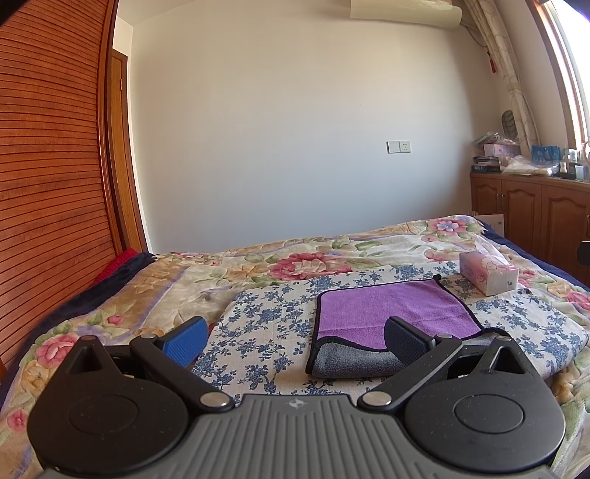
Input: Which object lies further away from the lens, the surface at x=324, y=96 or the surface at x=161, y=246?
[a] the surface at x=161, y=246
[b] the surface at x=324, y=96
Output: a
Input: is the surface at x=239, y=371 nearer to camera compared to the surface at x=268, y=279
[a] No
[b] Yes
Output: b
Input: Could you estimate how far the surface at x=116, y=334 is from the camera?
[a] 50.0 centimetres
[b] 35.3 centimetres
Output: a
Input: How long would a straight line from the surface at x=268, y=279 to the surface at x=457, y=313 be?
[a] 52.8 centimetres
[b] 114.8 centimetres
[c] 169.3 centimetres
[d] 77.8 centimetres
Output: a
Input: How far is the surface at x=92, y=357 from where the picture was taken?
[a] 7.4 centimetres
[b] 4.0 centimetres
Output: a
